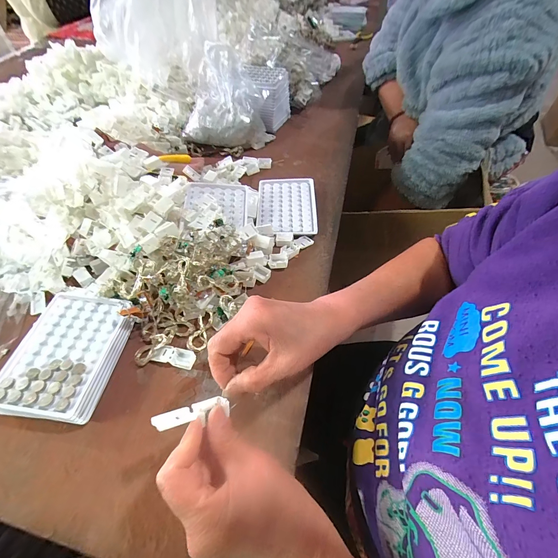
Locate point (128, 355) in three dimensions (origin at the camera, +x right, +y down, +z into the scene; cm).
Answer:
(-17.5, 8.9, 34.2)

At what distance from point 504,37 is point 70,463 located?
3.002 feet

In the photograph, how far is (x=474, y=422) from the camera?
18.8 centimetres

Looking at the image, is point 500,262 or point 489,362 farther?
point 500,262

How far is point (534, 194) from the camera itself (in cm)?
21.7

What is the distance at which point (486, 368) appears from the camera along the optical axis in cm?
19.3

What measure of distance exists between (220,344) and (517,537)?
0.641 feet

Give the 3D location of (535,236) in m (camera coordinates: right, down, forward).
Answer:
(0.174, -0.029, 0.199)

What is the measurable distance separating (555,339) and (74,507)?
0.382 m

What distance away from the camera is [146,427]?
29.5 centimetres

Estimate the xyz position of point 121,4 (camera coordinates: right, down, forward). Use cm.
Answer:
(-32.9, -57.4, 61.3)

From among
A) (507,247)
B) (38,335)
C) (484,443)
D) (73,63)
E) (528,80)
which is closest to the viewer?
(484,443)

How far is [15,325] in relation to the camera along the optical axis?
366 mm

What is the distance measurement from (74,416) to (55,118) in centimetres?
72.1

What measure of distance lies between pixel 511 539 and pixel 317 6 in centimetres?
142.0

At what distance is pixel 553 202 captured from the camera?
7.99 inches

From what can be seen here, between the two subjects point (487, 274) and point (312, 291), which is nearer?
point (487, 274)

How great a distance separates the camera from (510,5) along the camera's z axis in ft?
1.758

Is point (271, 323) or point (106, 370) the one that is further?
point (106, 370)

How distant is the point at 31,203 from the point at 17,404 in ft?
0.922

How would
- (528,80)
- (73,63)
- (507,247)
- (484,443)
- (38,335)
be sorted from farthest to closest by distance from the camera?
(73,63), (528,80), (38,335), (507,247), (484,443)

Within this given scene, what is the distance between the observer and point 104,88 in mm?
708

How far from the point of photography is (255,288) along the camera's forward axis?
39.5 cm
